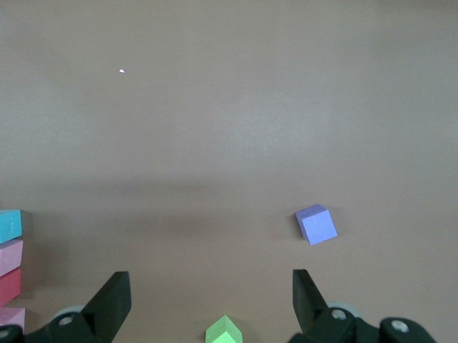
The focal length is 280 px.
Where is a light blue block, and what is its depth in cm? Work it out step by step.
Pixel: (10, 217)
Edges: (11, 210), (11, 239)
Size in the image = 239 - 210 = 29 px
Real size ≈ 6.3 cm
Depth = focal length * real size / size in the image = 280 * 6.3 / 29 = 60.8 cm
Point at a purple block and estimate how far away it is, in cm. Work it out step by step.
Pixel: (315, 221)
Edges: (309, 207), (322, 241)
Size in the image = sqrt((322 - 309)^2 + (241 - 207)^2) = 36 px
Real size ≈ 7.4 cm
Depth = focal length * real size / size in the image = 280 * 7.4 / 36 = 57.6 cm
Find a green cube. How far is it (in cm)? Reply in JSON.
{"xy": [223, 331], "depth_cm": 58.7}
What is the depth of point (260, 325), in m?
0.644
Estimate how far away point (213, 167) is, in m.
0.610
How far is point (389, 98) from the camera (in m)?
0.597
